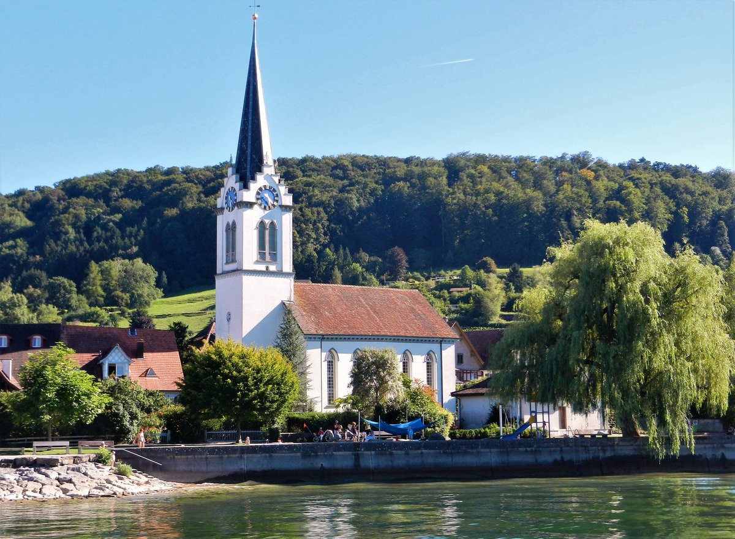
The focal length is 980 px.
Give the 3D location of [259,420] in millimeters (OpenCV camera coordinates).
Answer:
(-5867, 8210, 52938)

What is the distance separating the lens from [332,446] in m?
45.2

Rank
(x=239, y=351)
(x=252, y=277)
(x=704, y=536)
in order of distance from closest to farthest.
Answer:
(x=704, y=536) < (x=239, y=351) < (x=252, y=277)

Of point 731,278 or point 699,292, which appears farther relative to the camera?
point 731,278

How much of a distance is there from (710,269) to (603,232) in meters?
5.24

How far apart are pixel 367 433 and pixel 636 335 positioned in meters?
18.9

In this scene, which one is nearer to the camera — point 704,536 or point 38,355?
point 704,536

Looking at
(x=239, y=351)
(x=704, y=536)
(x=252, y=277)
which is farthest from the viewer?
(x=252, y=277)

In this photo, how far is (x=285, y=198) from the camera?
66.7 m

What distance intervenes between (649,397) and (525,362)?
20.8 feet

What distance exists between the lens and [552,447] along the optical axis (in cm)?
4581

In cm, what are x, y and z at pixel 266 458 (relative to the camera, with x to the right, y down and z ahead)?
(-464, 866, 4462)

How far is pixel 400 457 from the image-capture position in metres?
45.5

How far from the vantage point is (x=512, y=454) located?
45.7 m

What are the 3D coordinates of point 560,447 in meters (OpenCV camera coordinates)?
(9.05, 8.38, 45.84)

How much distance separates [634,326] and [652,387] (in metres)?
2.86

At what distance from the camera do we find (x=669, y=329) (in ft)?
147

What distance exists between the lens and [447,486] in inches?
1647

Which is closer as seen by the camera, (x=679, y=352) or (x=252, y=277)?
(x=679, y=352)

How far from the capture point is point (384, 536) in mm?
27219

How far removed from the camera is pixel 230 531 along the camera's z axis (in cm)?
2852

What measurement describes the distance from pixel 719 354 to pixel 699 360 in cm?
114

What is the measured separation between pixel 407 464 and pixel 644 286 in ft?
45.1
